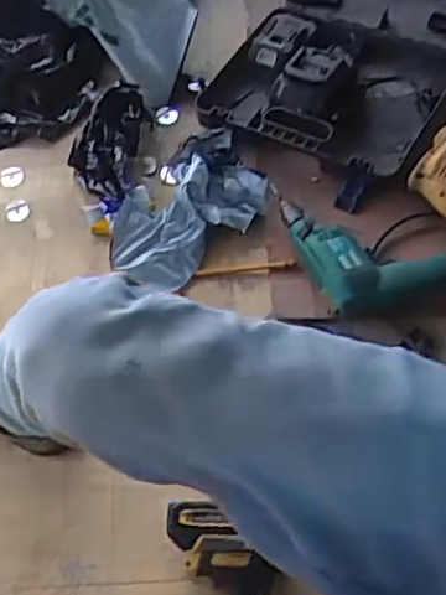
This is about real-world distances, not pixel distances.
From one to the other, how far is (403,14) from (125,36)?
1.475ft

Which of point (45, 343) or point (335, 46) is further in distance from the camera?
point (335, 46)

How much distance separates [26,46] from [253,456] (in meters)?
0.954

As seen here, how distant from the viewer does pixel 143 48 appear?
1117mm

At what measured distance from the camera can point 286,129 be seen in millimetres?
1057

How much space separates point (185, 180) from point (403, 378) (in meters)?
0.600

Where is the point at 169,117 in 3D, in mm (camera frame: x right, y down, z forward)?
(-83, -278, 1146)

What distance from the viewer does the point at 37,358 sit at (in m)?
0.438

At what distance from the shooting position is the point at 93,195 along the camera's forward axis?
101.2 cm

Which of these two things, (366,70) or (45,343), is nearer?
(45,343)

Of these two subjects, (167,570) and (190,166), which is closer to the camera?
(167,570)

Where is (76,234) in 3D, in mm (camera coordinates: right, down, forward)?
(-202, -86, 1026)

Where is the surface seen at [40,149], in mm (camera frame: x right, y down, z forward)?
(-278, -225, 1123)

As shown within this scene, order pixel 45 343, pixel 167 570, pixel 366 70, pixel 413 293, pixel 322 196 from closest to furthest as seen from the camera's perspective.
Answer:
pixel 45 343 < pixel 167 570 < pixel 413 293 < pixel 322 196 < pixel 366 70

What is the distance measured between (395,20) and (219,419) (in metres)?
0.955

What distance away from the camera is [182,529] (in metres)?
0.744

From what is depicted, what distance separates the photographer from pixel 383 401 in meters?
0.456

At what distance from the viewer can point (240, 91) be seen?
1115 millimetres

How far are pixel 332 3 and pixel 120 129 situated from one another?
45.9cm

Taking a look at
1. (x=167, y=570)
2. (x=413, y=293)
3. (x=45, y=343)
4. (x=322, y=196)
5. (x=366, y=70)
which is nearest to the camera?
(x=45, y=343)

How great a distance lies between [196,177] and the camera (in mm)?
1007

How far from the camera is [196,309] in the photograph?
46.3cm

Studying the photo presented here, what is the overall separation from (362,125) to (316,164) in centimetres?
8.9
